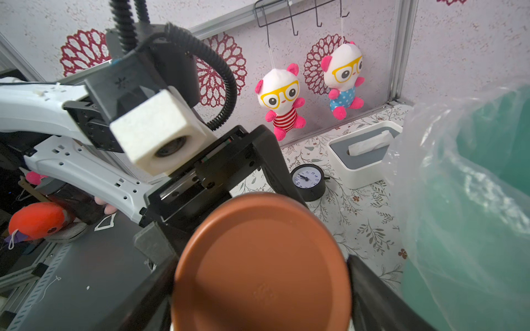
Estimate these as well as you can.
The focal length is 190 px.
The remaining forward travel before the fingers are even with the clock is 0.339 m.
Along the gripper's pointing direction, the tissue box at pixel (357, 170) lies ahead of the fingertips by 0.300 m.
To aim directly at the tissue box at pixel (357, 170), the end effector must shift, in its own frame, down.
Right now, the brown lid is 0.013 m from the gripper tips.
